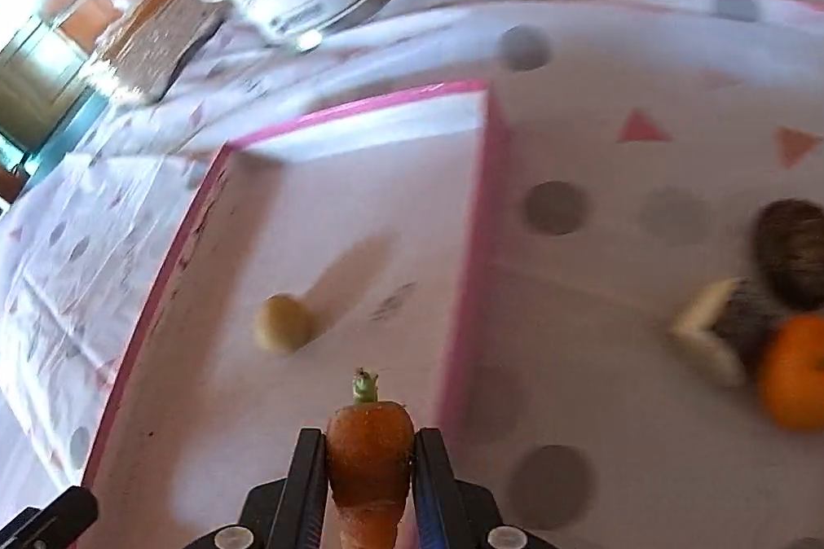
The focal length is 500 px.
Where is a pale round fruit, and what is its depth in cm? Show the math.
Pixel: (286, 327)
Opposite edges: (255, 323), (314, 323)
Size in the image = 314 − 255 = 59 px
True size ≈ 2.7 cm
Distance = focal length × true size ÷ size in the image = 500 × 2.7 ÷ 59 = 22.9 cm
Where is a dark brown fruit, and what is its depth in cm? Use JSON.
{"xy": [797, 239], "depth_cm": 13.2}
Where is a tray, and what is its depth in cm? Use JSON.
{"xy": [359, 209], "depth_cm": 26.2}
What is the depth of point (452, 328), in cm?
16.7
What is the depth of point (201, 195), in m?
0.304
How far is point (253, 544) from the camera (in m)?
0.075
